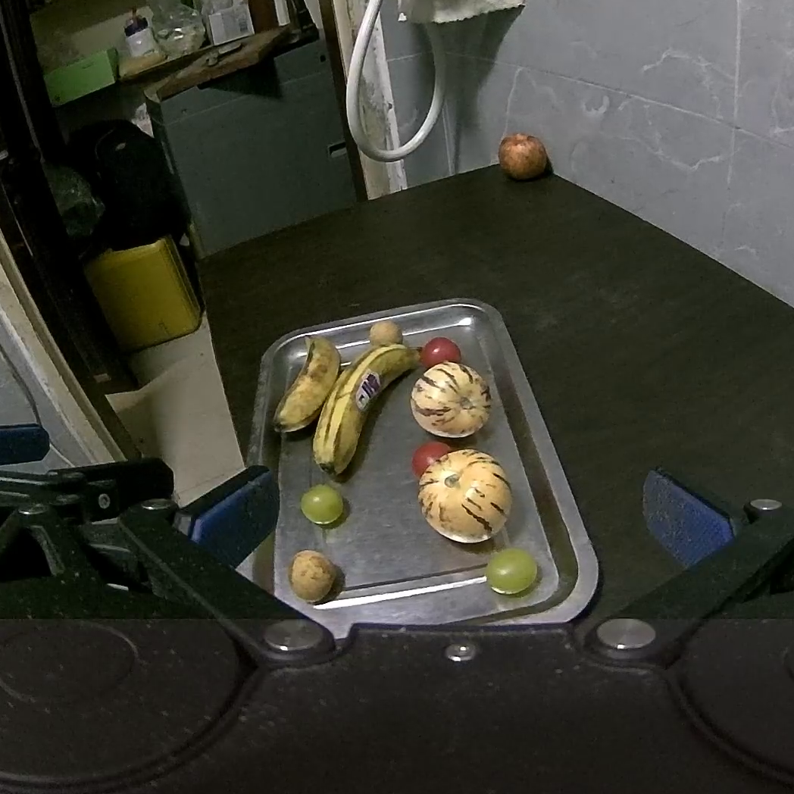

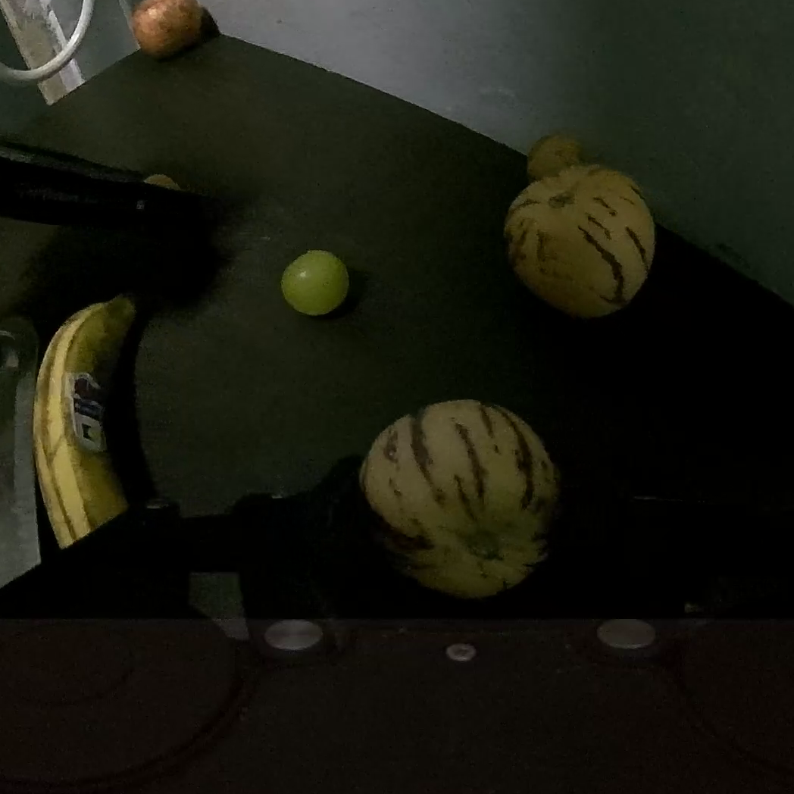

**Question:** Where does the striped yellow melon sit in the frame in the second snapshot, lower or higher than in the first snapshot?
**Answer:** higher

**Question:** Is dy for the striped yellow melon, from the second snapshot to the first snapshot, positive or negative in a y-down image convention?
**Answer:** positive

